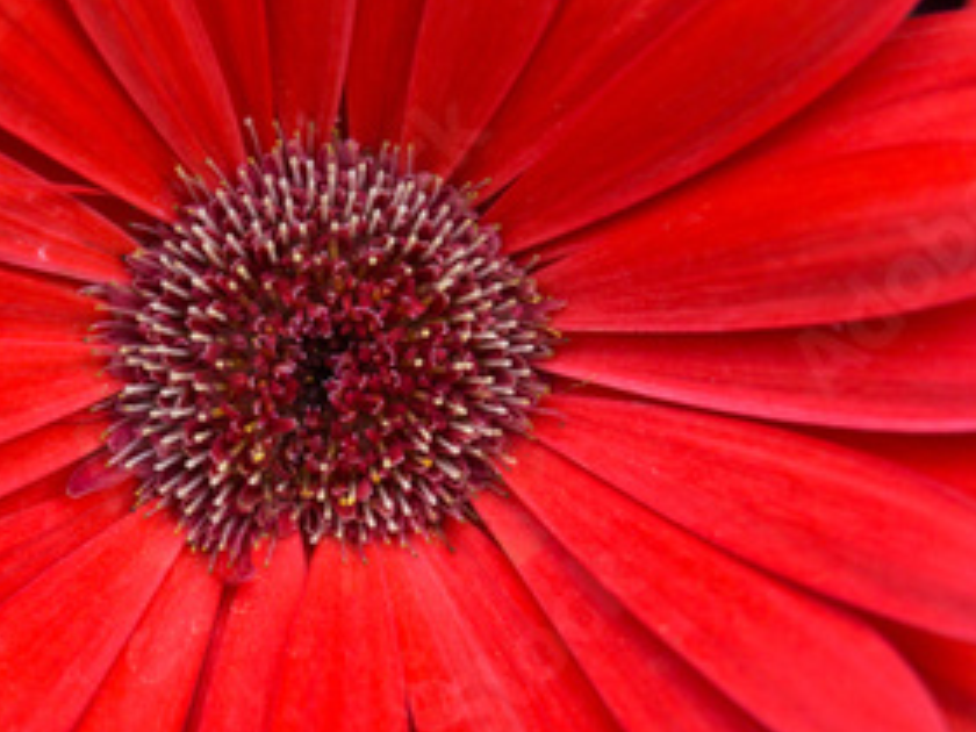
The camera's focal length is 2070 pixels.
In terms of distance from the camera, by what margin does the dark center florets at pixel (322, 353) exceed the spot at (482, 33)? [inches]
0.8 inches.
Quick check: how far is the dark center florets at pixel (322, 353) from the spot at (360, 472)? [inches]
0.4 inches.
depth of the spot at (684, 507)
(1) 1.1 inches
(2) 2.3 inches
(3) 0.6 inches
(4) 4.5 inches
(4) 4.5 inches
Work out how far the spot at (360, 472) is from the camera's viewpoint.
(1) 8.2 inches
(2) 5.2 inches
(3) 13.0 inches
(2) 5.2 inches
What's the range from the camera to the spot at (193, 339)?
(1) 10.1 inches
(2) 2.6 inches
(3) 5.1 inches
(3) 5.1 inches
How far are the spot at (684, 507) and the spot at (193, 339) from each other?
(1) 1.3 inches
(2) 5.7 inches
(3) 2.7 inches
(4) 11.7 inches
(1) 1.3 inches
